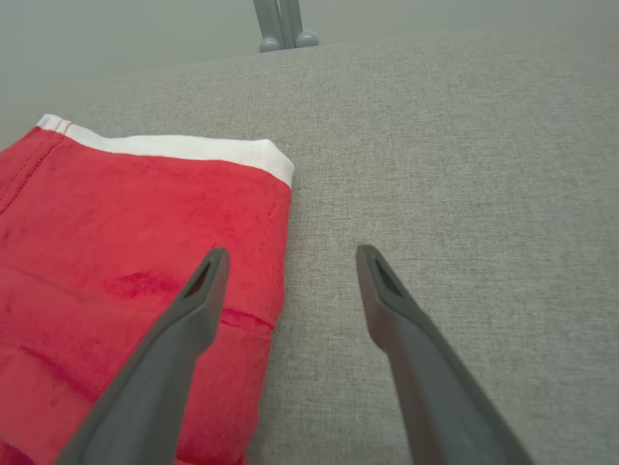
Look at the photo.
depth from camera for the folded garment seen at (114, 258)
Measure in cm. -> ~14.1 centimetres
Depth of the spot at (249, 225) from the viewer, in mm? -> ~153 millimetres
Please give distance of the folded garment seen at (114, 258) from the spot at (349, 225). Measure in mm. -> ~120 millimetres
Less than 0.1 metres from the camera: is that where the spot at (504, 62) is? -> No
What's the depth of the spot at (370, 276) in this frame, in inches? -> ~3.7 inches
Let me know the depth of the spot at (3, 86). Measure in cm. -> ~66.5 centimetres
